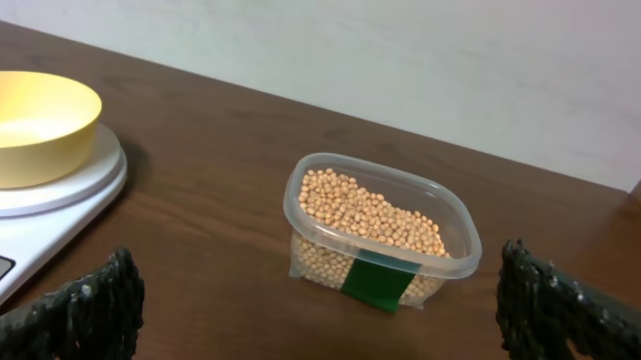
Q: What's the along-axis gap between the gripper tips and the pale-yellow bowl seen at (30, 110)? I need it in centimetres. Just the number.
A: 22.4
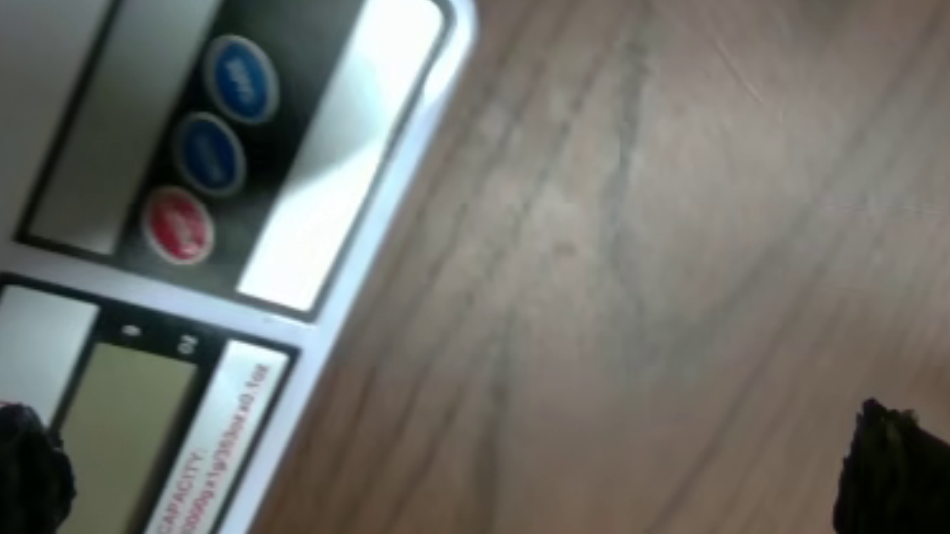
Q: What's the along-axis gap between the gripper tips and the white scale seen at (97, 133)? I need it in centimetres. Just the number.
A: 5.4
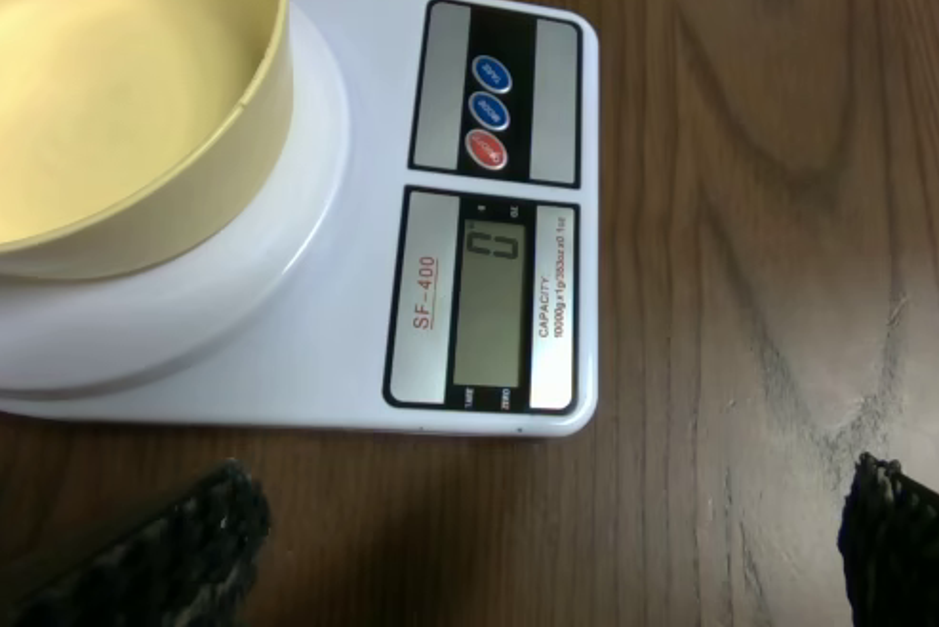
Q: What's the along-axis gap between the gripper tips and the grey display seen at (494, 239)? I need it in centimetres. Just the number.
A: 10.9
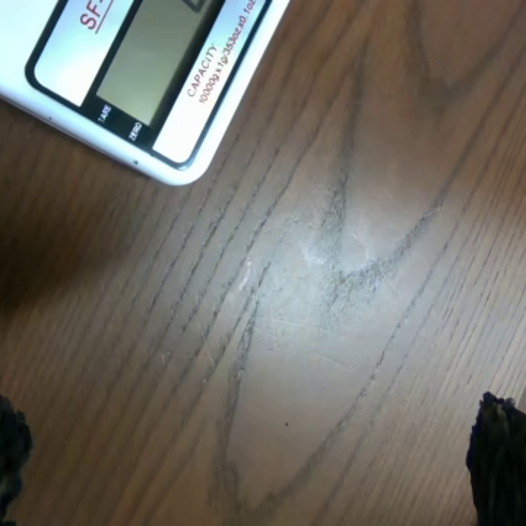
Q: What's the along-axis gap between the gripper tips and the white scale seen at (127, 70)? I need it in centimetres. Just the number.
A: 8.5
